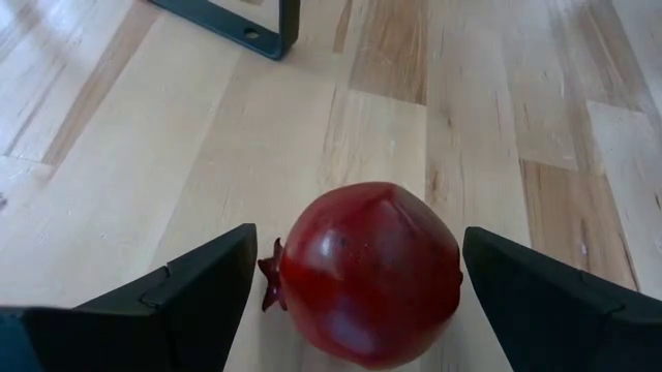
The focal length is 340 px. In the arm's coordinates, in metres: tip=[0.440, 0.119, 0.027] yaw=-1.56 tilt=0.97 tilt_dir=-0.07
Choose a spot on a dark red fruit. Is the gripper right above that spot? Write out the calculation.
Dark red fruit: pixel (368, 274)
Where the gripper would land: (364, 247)
Error right in the image ≈ -0.005 m
Error up in the image ≈ -0.020 m
Image right, in the arm's axes = (cos(yaw), sin(yaw)) = (cos(-1.56), sin(-1.56)) = (0.011, -1.000)
Image up, in the arm's axes = (-sin(yaw), cos(yaw)) = (1.000, 0.011)
Move = error right * image right + error up * image up = -0.005 * (0.011, -1.000) + (-0.020) * (1.000, 0.011) = (-0.020, 0.005) m
New position = tip + move = (0.440, 0.119) + (-0.020, 0.005) = (0.420, 0.124) m
Length of the move = sqrt((-0.020)^2 + 0.005^2) = 0.021 m
Lined up (within 0.02 m)? 0.021 >= 0.02, so no
